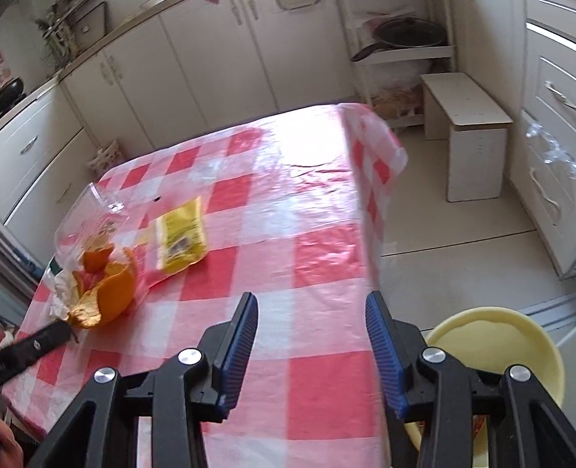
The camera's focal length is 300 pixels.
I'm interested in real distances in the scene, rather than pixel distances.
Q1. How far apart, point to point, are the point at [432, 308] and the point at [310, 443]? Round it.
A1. 56 centimeters

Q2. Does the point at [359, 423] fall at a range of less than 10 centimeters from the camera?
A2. nope

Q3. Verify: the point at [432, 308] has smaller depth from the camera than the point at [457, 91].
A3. yep

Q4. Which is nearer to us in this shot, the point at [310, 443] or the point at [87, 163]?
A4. the point at [310, 443]

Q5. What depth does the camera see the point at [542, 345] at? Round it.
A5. 25 centimeters

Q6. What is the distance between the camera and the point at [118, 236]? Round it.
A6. 36 centimeters

